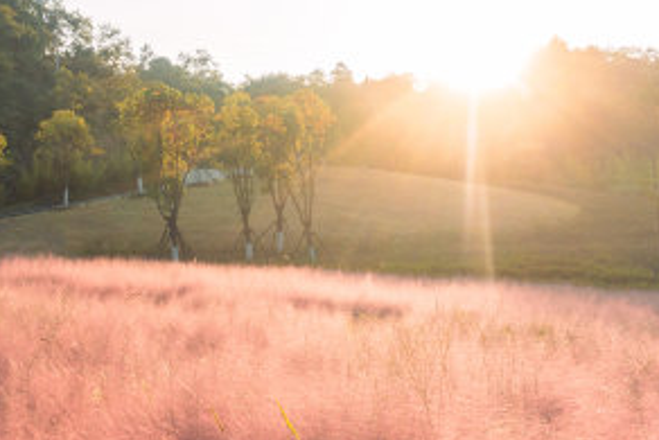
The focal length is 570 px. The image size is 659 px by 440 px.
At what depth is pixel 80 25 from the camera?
54308 mm

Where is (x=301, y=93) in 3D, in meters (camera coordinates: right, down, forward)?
(-1.69, -6.99, 30.79)

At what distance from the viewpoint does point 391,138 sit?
74.0 metres

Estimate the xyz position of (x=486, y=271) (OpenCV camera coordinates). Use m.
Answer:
(6.39, 2.01, 26.26)

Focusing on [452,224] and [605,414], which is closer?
[605,414]

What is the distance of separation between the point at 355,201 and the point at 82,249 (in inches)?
779

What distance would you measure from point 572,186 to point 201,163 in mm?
37575

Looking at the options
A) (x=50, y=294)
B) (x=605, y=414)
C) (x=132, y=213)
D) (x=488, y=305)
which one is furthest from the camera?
(x=132, y=213)

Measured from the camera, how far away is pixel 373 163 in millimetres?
66605

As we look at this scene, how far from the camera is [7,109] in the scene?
42611mm

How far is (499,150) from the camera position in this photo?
63.0m

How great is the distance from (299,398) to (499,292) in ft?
33.0

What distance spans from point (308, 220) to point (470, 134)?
43.0 meters

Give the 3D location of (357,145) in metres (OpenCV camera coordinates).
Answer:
(3.13, -9.95, 74.85)

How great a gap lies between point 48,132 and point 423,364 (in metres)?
38.5

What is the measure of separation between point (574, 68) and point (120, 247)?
65.0m

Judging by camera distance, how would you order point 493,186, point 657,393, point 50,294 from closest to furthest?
point 657,393
point 50,294
point 493,186

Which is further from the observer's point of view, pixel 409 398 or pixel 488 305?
pixel 488 305

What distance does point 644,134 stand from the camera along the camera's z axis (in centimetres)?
3138

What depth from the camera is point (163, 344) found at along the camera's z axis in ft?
17.4

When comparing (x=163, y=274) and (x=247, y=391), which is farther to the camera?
(x=163, y=274)

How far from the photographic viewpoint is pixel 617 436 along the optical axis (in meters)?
4.03

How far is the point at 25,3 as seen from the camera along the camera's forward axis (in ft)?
164
